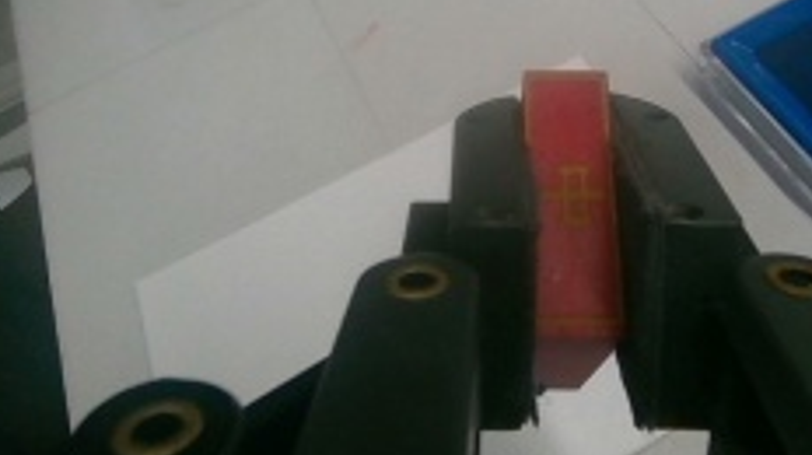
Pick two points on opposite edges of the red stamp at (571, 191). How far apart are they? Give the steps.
Physical size ~ 4.1 cm
Opposite edges: (565, 71), (582, 382)
Size in pixels = sqrt((582 - 565)**2 + (382 - 71)**2) = 311 px
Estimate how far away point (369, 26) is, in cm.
25.9
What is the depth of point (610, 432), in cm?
17.4
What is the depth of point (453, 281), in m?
0.071
